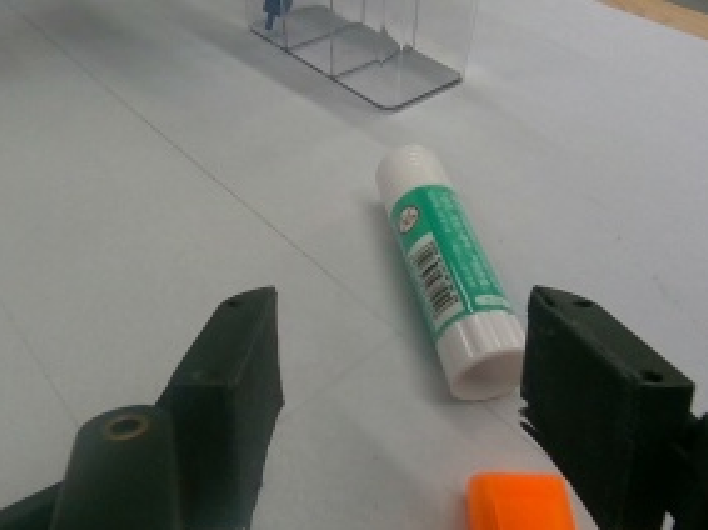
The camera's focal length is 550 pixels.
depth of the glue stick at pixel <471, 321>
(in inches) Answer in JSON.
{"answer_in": 6}

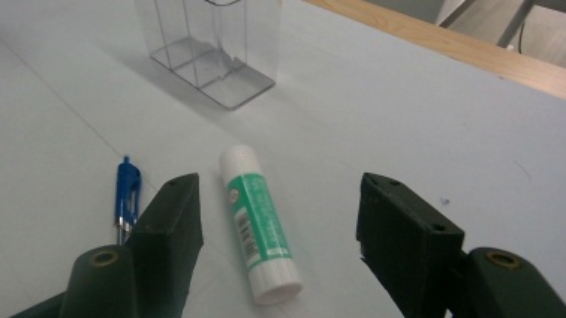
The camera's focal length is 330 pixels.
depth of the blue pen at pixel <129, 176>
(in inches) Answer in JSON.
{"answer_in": 9}

